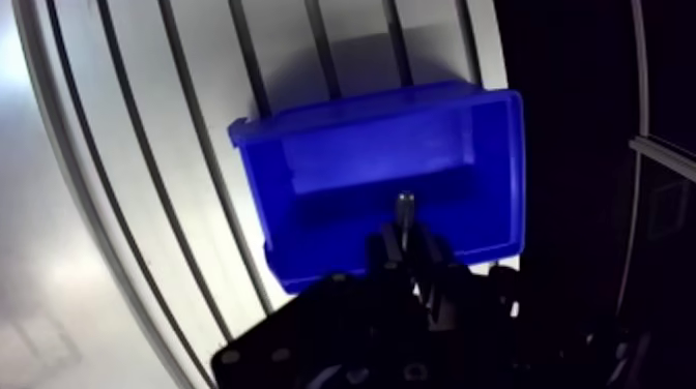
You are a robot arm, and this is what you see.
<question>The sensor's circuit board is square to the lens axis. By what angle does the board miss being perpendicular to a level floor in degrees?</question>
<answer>Approx. 67 degrees.</answer>
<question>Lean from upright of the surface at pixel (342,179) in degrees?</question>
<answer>Approx. 89 degrees.</answer>
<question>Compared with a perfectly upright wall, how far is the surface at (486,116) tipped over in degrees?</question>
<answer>Approx. 1 degree.</answer>
